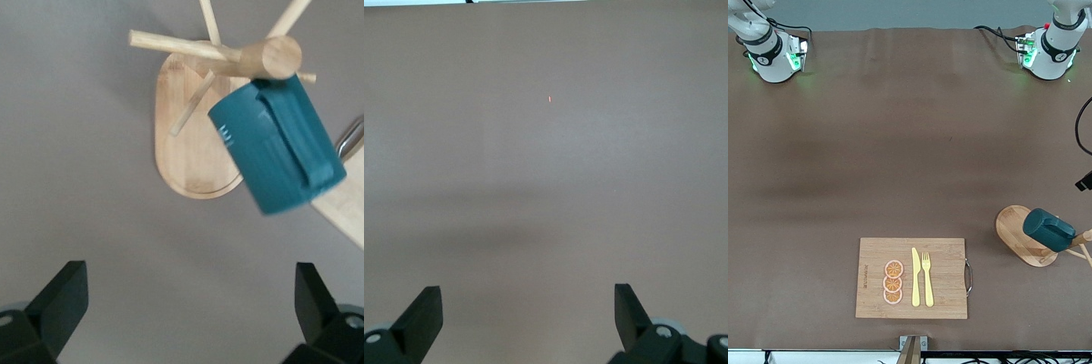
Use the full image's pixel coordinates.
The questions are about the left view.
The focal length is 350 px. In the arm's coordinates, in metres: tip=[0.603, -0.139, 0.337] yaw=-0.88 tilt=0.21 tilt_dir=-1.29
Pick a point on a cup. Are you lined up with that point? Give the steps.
Cup: at (279, 145)
Going straight down, the gripper lands at: (159, 155)
Offset right in the picture ≈ 0.074 m
Offset up in the picture ≈ 0.049 m
Picture right, in the arm's axes = (cos(yaw), sin(yaw)) = (cos(-0.88), sin(-0.88)) = (0.637, -0.771)
Picture up, in the arm's axes = (-sin(yaw), cos(yaw)) = (0.771, 0.637)
Move = offset right × picture right + offset up × picture up = 0.074 × (0.637, -0.771) + 0.049 × (0.771, 0.637) = (0.085, -0.026) m
New position = tip + move = (0.603, -0.139) + (0.085, -0.026) = (0.688, -0.165) m
Distance to move = √(0.085² + (-0.026)²) = 0.089 m
Lined up (within 0.02 m)? 0.089 ≥ 0.02, so no
